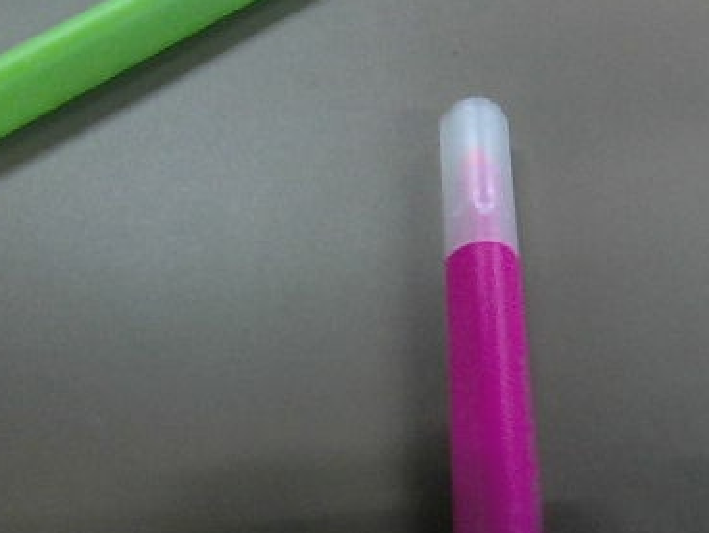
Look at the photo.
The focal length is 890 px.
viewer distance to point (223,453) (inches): 6.8
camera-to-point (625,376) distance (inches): 6.9
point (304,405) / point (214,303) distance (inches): 1.2
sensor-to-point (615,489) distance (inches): 6.5
